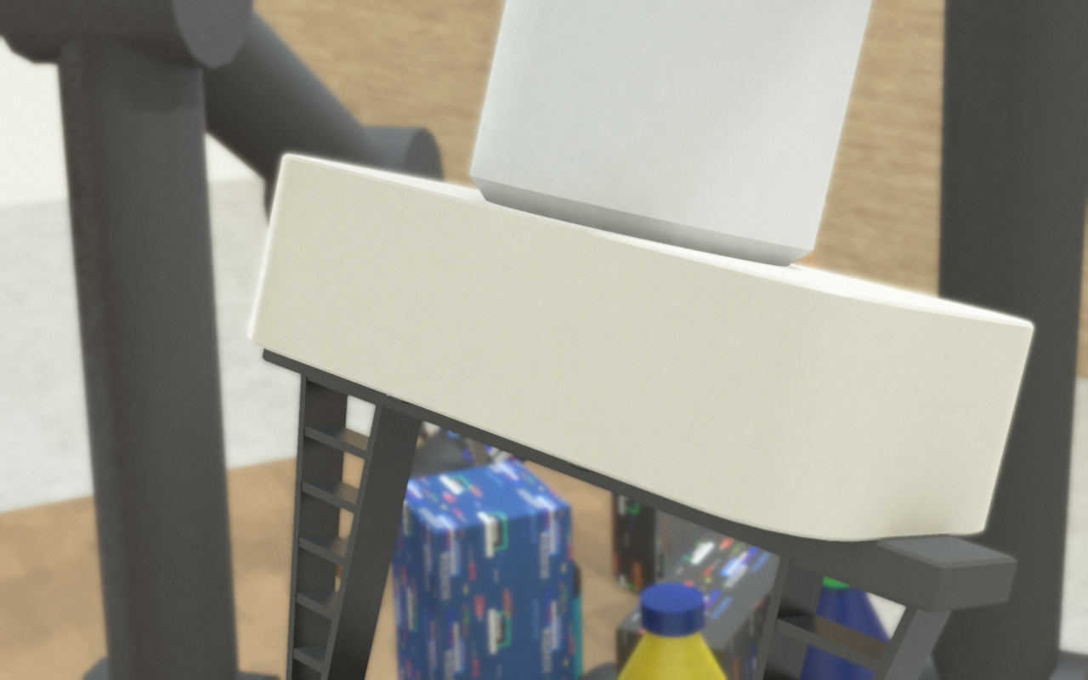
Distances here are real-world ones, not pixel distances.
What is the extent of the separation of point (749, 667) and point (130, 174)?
1.312 feet

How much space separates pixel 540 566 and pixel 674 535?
202 mm

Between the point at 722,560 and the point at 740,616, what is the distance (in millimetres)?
67

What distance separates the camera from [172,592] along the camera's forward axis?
0.768 metres

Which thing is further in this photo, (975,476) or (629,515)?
(629,515)

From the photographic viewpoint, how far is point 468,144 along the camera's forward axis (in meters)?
4.899

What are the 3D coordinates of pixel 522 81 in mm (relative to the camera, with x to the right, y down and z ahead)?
(-3, -34, 219)

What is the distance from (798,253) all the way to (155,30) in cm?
51.5

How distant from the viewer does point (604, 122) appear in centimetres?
21.1

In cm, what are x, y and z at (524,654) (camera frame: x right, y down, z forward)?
(-1.0, 16.2, 86.5)

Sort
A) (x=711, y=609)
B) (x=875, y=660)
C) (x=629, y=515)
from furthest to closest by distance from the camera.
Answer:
(x=629, y=515)
(x=711, y=609)
(x=875, y=660)

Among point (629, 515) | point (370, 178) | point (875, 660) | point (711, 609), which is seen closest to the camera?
point (875, 660)

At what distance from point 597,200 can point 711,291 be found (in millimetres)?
26

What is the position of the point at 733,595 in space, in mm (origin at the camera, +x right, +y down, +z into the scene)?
(99, 134, 877)

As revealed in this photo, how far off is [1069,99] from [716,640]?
1.195 ft

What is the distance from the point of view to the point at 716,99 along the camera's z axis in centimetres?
21.0

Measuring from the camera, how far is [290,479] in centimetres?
143.2

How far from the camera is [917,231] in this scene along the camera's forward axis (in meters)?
3.690

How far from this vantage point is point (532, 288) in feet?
0.690

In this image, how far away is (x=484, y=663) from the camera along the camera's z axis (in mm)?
857

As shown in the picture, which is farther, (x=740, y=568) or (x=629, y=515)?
(x=629, y=515)

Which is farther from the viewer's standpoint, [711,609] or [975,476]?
[711,609]

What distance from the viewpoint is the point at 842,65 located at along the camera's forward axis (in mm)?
221
